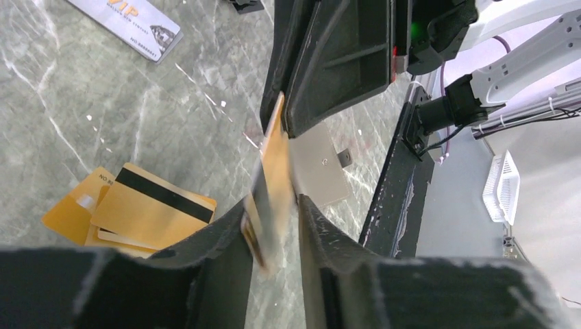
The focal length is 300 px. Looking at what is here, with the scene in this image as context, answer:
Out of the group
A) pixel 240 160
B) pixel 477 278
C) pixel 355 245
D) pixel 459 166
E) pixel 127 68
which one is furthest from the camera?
pixel 459 166

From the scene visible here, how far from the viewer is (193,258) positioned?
0.071m

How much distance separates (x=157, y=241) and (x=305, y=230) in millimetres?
183

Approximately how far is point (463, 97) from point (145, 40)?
51.9cm

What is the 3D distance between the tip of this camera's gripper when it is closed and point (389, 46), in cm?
10.2

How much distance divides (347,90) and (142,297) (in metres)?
0.140

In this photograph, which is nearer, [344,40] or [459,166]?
[344,40]

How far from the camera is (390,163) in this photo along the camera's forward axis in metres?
0.515

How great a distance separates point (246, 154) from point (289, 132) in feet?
0.656

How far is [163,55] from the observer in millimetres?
290

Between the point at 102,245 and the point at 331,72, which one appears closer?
the point at 331,72

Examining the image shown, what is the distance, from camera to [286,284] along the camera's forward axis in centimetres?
31.7

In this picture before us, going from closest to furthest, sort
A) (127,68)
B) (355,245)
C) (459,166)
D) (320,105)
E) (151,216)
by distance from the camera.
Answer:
1. (355,245)
2. (320,105)
3. (151,216)
4. (127,68)
5. (459,166)

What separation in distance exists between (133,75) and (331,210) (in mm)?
273

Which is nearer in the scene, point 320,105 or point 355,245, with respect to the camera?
point 355,245

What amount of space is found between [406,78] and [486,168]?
1.415 ft

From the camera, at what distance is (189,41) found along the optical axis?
0.316 metres

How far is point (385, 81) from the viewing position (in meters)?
0.165

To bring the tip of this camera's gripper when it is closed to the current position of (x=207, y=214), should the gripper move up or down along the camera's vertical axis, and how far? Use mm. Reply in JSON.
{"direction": "down", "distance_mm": 27}

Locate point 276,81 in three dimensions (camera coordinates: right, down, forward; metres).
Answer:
(-0.006, -0.038, 0.131)

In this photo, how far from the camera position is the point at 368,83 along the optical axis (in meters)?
0.165

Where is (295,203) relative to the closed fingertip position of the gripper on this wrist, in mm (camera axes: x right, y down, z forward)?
(13, 27, 203)

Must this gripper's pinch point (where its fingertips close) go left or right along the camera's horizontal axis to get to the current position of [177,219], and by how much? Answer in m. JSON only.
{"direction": "left", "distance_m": 0.090}

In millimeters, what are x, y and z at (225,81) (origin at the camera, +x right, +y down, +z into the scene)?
(-73, -96, 333)

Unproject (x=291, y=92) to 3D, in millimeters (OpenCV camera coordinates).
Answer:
(1, -31, 124)

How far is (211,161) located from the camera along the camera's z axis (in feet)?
0.972

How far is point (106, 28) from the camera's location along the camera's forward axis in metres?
0.262
